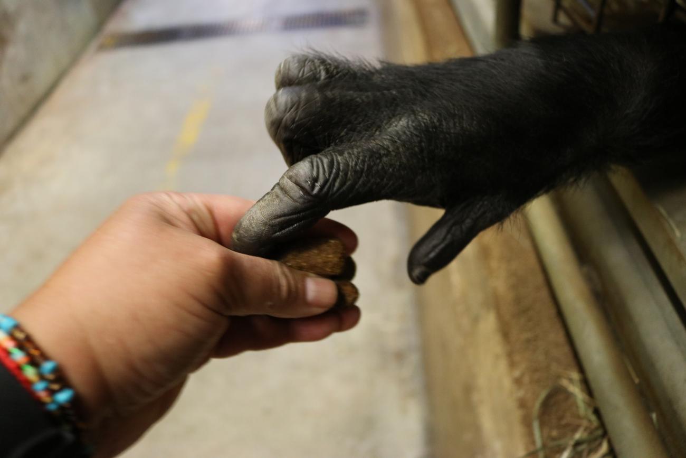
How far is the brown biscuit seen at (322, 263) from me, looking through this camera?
40.8 cm

